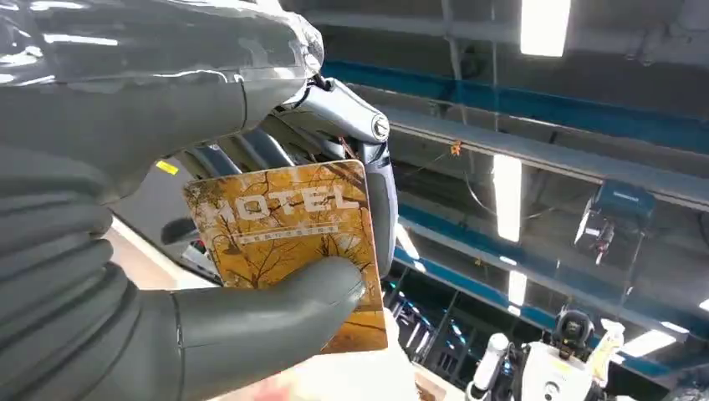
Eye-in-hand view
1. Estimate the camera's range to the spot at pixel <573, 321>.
Looks like 163.5 centimeters.
